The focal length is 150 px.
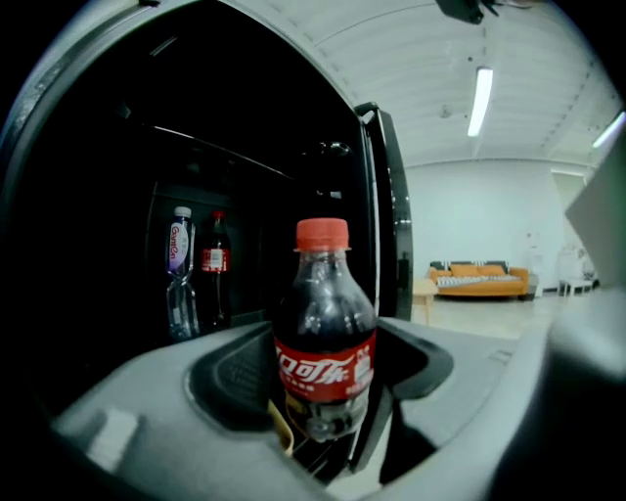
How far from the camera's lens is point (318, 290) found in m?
0.065

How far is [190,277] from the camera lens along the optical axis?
211mm

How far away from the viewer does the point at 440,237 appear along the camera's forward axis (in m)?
2.397

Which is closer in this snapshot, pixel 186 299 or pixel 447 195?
pixel 186 299

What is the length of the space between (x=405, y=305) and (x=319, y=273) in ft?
0.666

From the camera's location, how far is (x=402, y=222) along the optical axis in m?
0.210

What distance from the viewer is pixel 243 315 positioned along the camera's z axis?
339 mm

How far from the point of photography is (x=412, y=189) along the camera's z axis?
8.902ft

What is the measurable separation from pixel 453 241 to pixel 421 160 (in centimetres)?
177.5

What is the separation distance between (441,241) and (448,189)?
1073 mm

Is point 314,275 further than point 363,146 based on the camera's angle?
No

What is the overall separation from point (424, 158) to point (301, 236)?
12.316 feet

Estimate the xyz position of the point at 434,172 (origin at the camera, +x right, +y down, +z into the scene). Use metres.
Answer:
(2.399, -1.586, 2.418)

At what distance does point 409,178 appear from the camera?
2.738m

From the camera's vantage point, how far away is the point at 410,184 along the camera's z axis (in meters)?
2.734

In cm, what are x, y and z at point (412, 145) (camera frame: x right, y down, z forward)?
(179.6, -201.1, 224.2)

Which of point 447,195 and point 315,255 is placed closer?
point 315,255

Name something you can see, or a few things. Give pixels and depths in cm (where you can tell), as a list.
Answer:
- fridge [99, 195]
- soda bottle [324, 337]: 5.9 cm
- dark bottle [215, 274]: 25.0 cm
- clear bottle [180, 274]
